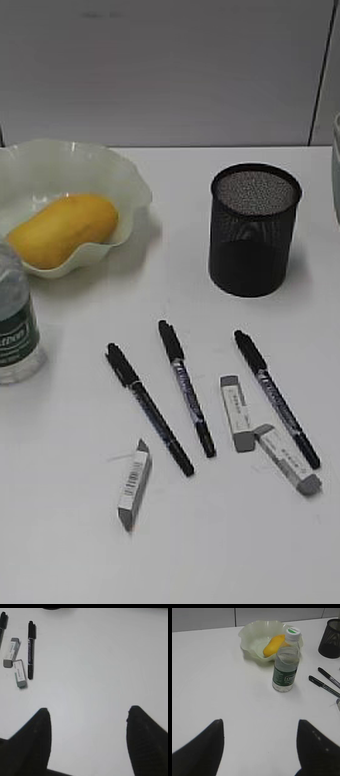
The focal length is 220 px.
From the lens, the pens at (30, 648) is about 42 cm away.
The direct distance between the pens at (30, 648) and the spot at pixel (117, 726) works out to 22 cm.
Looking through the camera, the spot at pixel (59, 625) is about 45 cm away.
